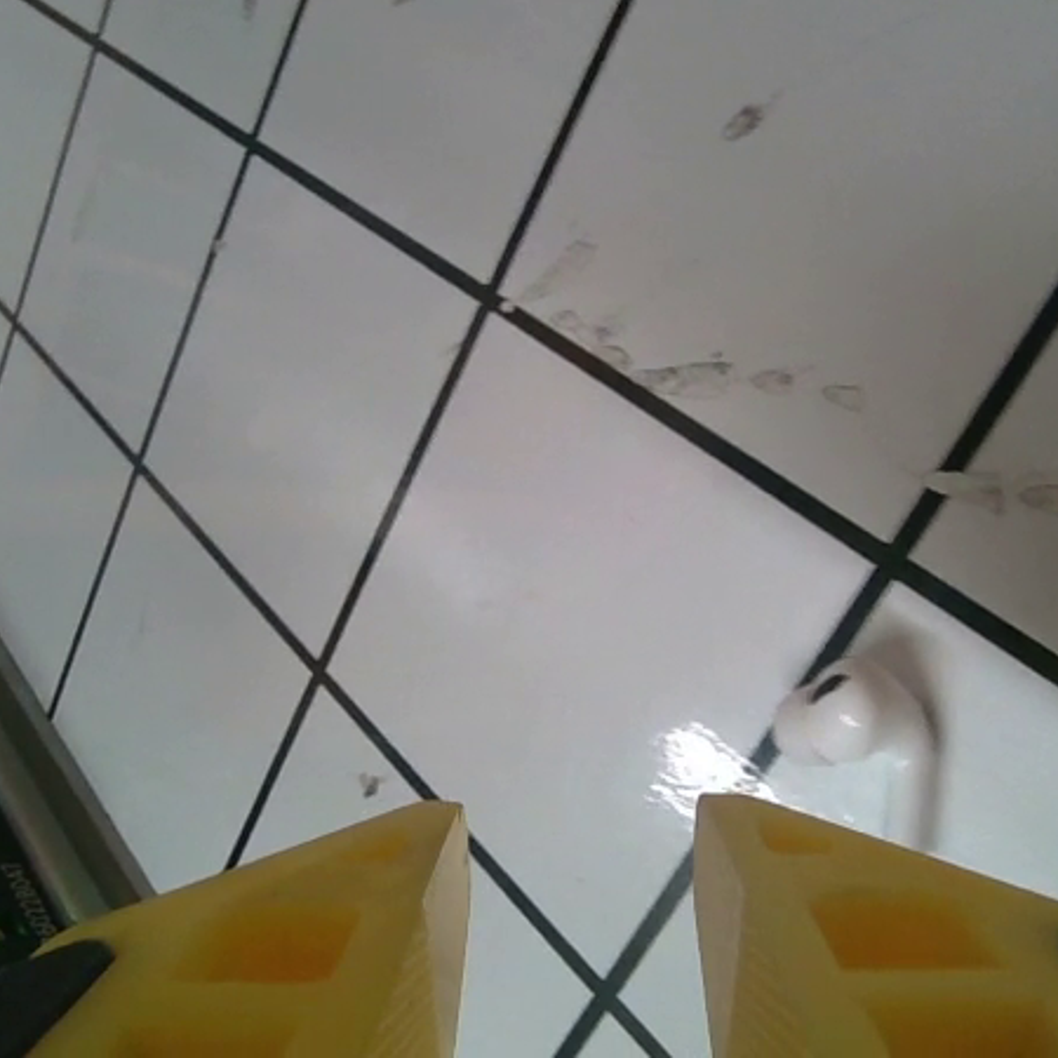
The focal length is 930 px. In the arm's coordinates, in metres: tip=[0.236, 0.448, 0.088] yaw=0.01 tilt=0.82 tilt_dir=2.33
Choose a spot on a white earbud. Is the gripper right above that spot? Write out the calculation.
White earbud: at (852, 715)
Where the gripper would land: (841, 747)
Error right in the picture ~ 0.002 m
Error up in the picture ~ 0.005 m
Picture right, in the arm's axes = (cos(yaw), sin(yaw)) = (cos(0.01), sin(0.01)) = (1.000, 0.010)
Picture up, in the arm's axes = (-sin(yaw), cos(yaw)) = (-0.010, 1.000)
Move = error right * picture right + error up * picture up = 0.002 * (1.000, 0.010) + 0.005 * (-0.010, 1.000) = (0.002, 0.005) m
Goal = tip + move = (0.236, 0.448) + (0.002, 0.005) = (0.238, 0.453) m
Distance to move = sqrt(0.002**2 + 0.005**2) = 0.005 m
Lined up (within 0.02 m)? 0.005 < 0.02, so yes
